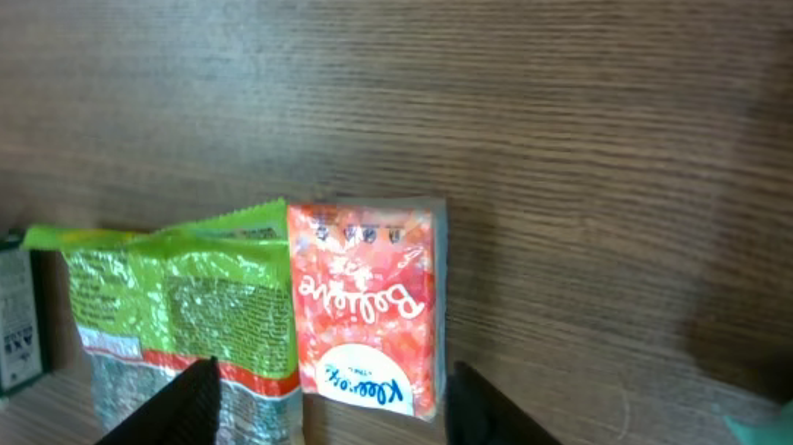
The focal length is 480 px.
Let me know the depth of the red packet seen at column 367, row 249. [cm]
15.2
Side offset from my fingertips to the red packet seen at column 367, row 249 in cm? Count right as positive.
+1.1
